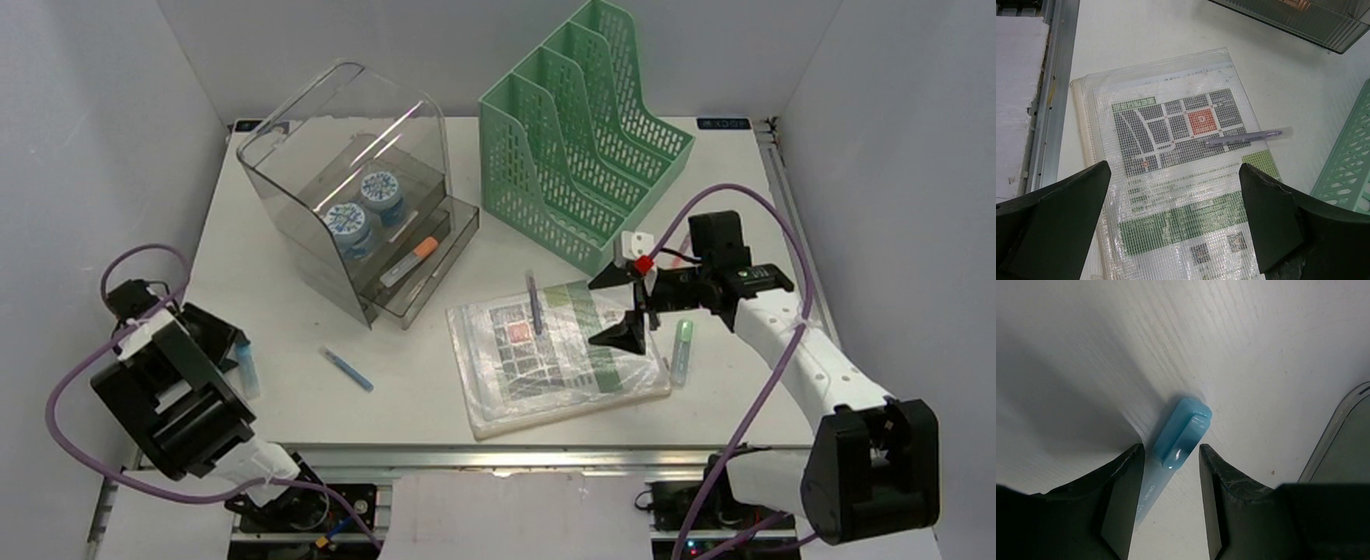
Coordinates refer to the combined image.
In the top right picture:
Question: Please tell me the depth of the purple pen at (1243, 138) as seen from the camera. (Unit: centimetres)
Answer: About 30.6 cm

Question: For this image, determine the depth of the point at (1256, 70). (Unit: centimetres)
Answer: About 35.9 cm

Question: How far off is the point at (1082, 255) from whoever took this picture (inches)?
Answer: About 4.4 in

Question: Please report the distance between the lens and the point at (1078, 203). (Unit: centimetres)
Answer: About 10.8 cm

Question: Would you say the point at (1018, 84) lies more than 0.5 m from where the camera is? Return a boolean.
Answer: False

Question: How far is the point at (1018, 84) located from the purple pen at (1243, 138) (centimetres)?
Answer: About 32.5 cm

